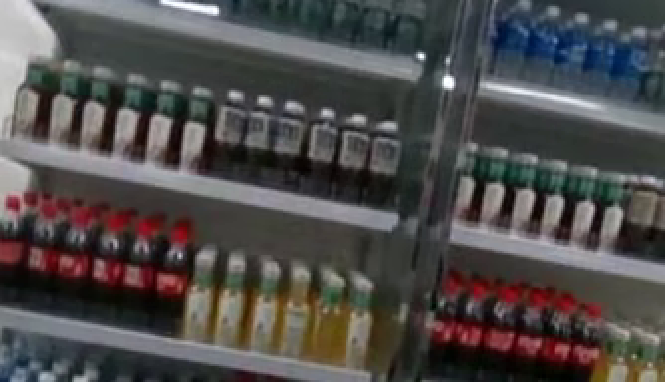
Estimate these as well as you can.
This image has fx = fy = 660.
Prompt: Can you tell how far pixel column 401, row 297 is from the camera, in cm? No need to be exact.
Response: 141 cm

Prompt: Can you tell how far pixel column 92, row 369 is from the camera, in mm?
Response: 1477 mm

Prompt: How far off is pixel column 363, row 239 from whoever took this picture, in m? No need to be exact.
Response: 1.81 m

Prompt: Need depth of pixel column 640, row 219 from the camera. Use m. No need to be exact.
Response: 1.63 m

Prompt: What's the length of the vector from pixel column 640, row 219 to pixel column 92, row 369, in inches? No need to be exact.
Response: 53 in

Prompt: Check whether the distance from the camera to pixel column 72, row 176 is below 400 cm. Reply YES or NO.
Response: YES

